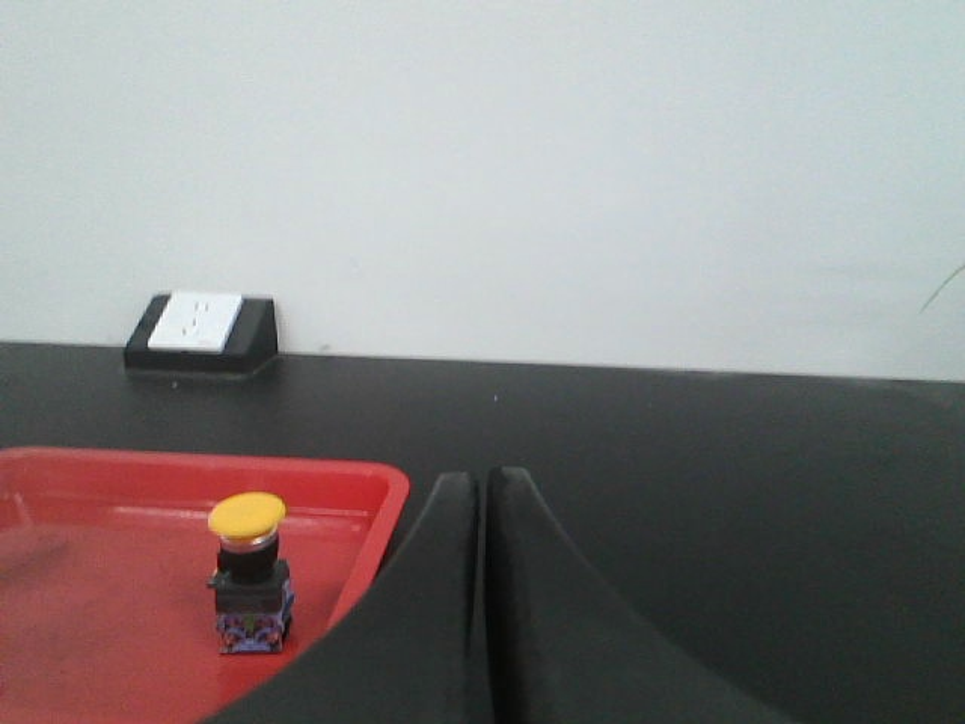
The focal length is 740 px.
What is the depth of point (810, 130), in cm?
78.6
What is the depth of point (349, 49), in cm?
80.9
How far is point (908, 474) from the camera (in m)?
0.617
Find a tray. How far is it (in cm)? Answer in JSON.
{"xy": [109, 549], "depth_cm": 49.5}
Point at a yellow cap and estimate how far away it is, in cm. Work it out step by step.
Pixel: (246, 513)
Edges: (210, 515), (284, 515)
Size in the image = 284 − 210 = 74 px
Actual size ≈ 3.8 cm
Depth = focal length × actual size ÷ size in the image = 740 × 3.8 ÷ 74 = 38.0 cm
